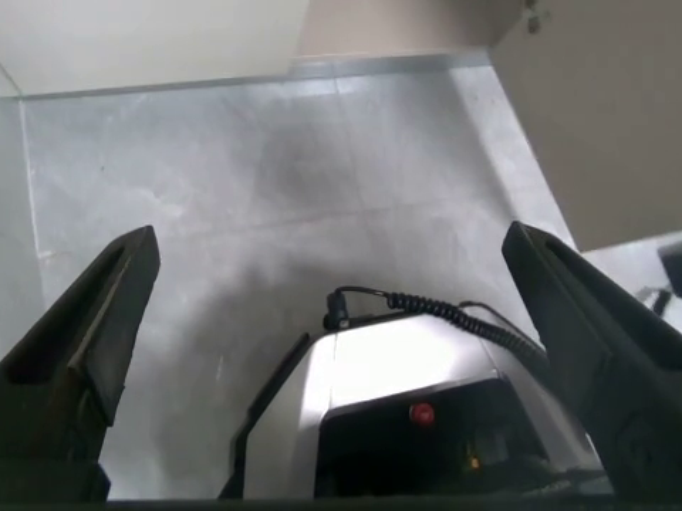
- Taking depth into account, what's the distance between point (134, 71) and point (551, 464) (mm)?
= 758
- What's the camera depth reading for the shared floor at (272, 156) (mm)? Write "skip" for anything that's not in the picture.
= 836
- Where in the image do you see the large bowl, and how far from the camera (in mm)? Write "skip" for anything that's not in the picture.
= skip
- How far from the camera would you say point (274, 398) is (mm)?
= 534
